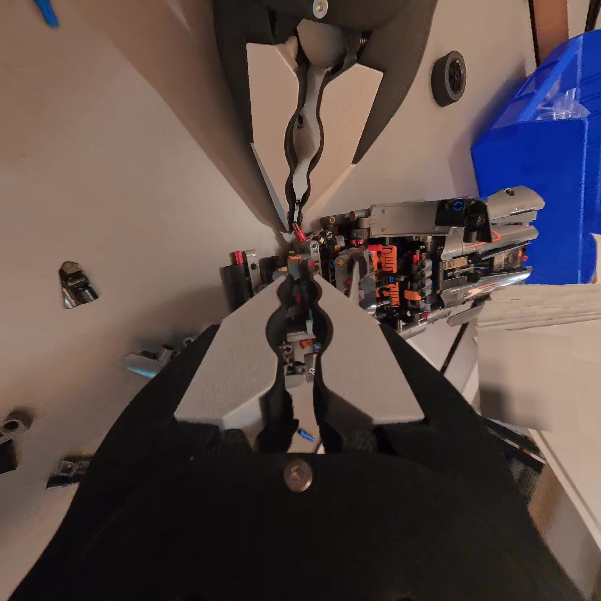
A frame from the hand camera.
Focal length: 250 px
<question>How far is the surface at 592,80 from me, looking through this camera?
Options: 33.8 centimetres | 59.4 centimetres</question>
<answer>33.8 centimetres</answer>
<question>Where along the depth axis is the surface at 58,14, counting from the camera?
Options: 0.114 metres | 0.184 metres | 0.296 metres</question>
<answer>0.114 metres</answer>
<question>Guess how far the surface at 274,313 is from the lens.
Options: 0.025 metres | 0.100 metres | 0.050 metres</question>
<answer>0.100 metres</answer>
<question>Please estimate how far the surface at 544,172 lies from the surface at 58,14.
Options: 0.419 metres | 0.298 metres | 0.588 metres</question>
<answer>0.419 metres</answer>
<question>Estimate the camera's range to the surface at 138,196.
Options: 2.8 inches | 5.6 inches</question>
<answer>5.6 inches</answer>
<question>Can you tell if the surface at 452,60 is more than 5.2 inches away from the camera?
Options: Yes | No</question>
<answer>Yes</answer>
